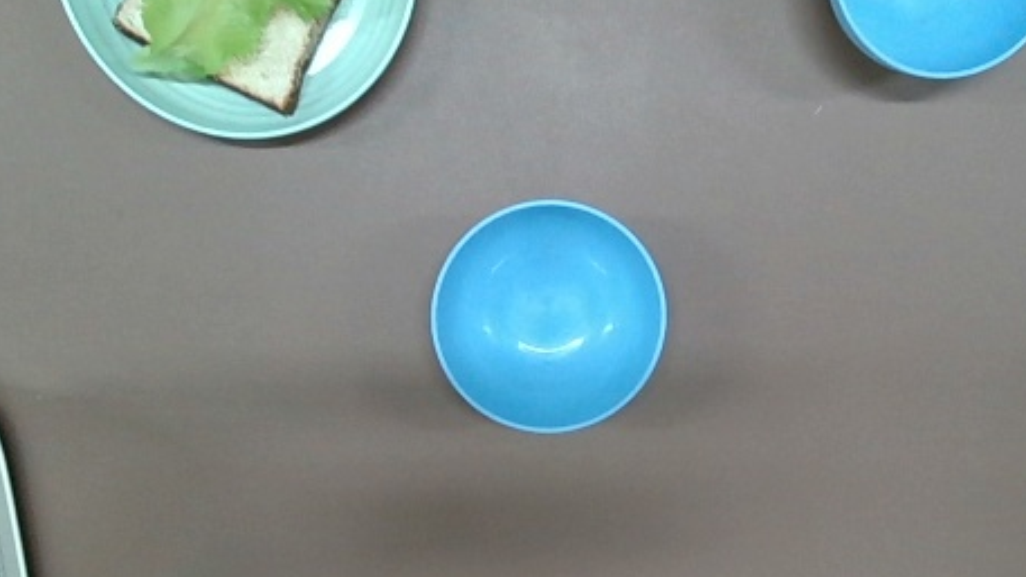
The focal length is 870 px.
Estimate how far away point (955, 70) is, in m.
0.50
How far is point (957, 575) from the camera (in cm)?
60.2
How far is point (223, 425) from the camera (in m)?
0.55
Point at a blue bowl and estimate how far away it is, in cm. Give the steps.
Location: (546, 308)
Opposite edges: (432, 316), (665, 316)
Size in the image = 665 - 432 = 233 px
True size ≈ 13.5 cm
Depth = focal length × true size / size in the image = 870 × 13.5 / 233 = 50.4 cm
